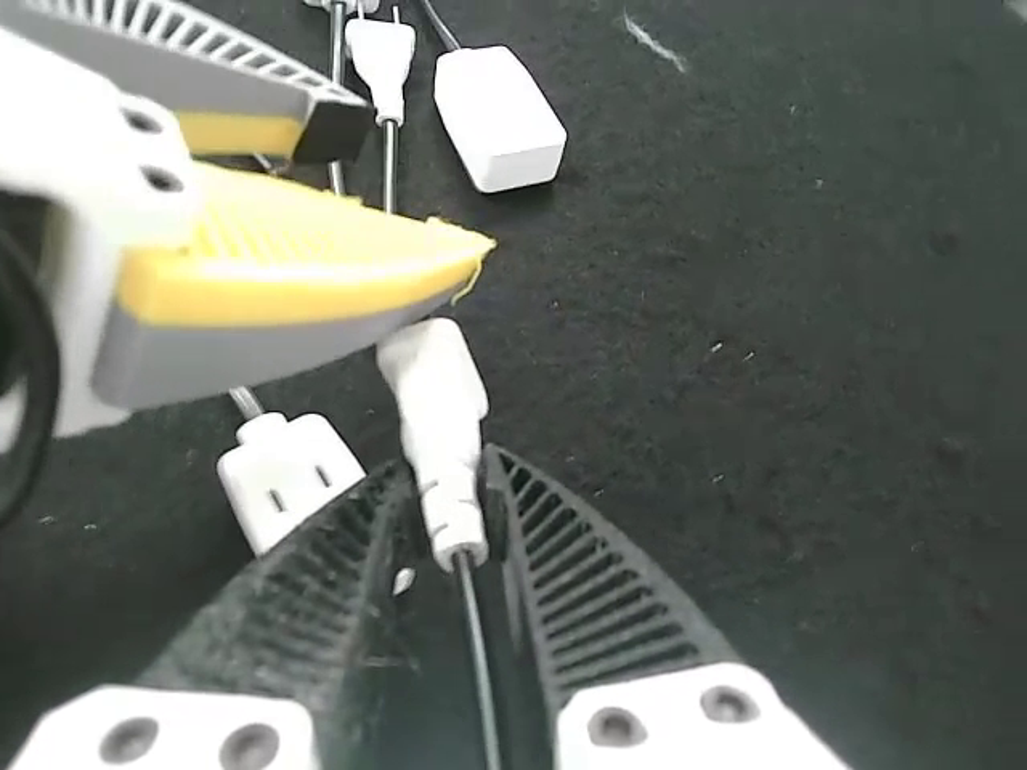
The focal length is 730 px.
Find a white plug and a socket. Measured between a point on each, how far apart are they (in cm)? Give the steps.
White plug: at (437, 421), depth ≈ 12.4 cm
Socket: at (286, 475), depth ≈ 17.8 cm
Gap across the image ≈ 4.5 cm
Depth gap = 17.8 - 12.4 = 5.4 cm
Distance = √(gap across the image² + depth gap²) = √(4.5² + 5.4²) = 7.0 cm
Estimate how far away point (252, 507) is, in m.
0.173
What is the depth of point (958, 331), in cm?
25.8
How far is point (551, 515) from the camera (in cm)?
10.9
